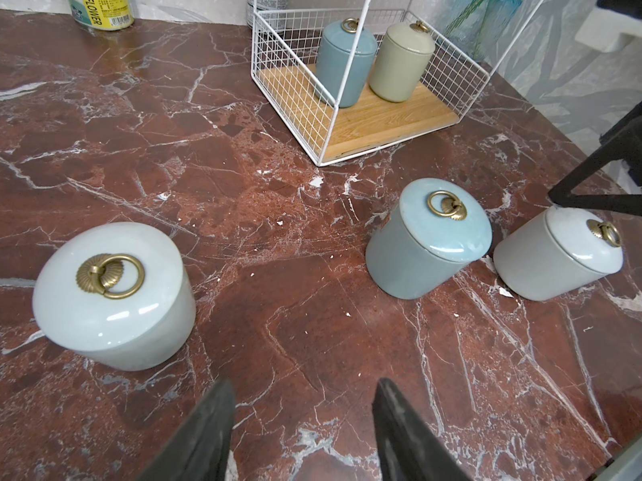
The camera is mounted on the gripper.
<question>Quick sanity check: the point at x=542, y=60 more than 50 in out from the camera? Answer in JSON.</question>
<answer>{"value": false}</answer>
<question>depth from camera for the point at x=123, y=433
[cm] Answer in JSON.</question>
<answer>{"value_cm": 17.4}</answer>
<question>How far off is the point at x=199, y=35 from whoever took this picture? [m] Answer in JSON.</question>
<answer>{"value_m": 0.436}</answer>
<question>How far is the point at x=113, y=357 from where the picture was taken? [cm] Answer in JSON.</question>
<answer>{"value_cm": 14.6}</answer>
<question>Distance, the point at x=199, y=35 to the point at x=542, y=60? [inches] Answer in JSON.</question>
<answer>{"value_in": 29.5}</answer>
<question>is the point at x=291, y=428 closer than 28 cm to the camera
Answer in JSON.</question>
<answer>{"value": true}</answer>
